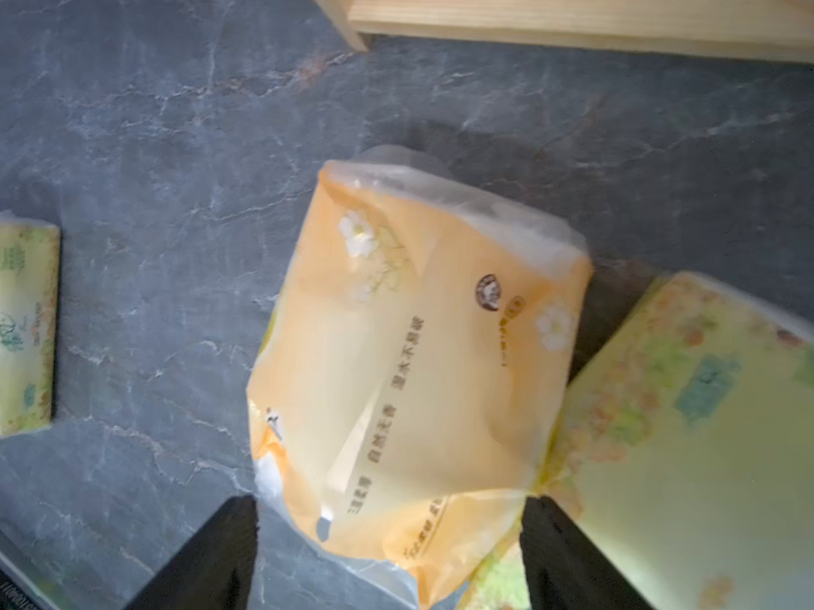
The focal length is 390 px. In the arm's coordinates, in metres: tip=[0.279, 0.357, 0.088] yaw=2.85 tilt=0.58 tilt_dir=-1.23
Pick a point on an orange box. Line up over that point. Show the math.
Orange box: pixel (416, 353)
Spot straight below the gripper: (429, 483)
Gap right in the image: about -0.006 m
Gap up in the image: about 0.036 m
Image right, in the arm's axes = (cos(yaw), sin(yaw)) = (cos(2.85), sin(2.85)) = (-0.958, 0.287)
Image up, in the arm's axes = (-sin(yaw), cos(yaw)) = (-0.287, -0.958)
Move = gap right * image right + gap up * image up = -0.006 * (-0.958, 0.287) + 0.036 * (-0.287, -0.958) = (-0.005, -0.036) m
Goal = tip + move = (0.279, 0.357) + (-0.005, -0.036) = (0.274, 0.321) m
Distance to move = sqrt((-0.005)^2 + (-0.036)^2) = 0.036 m
Lined up before moving (within 0.02 m)? 0.036 >= 0.02, so no
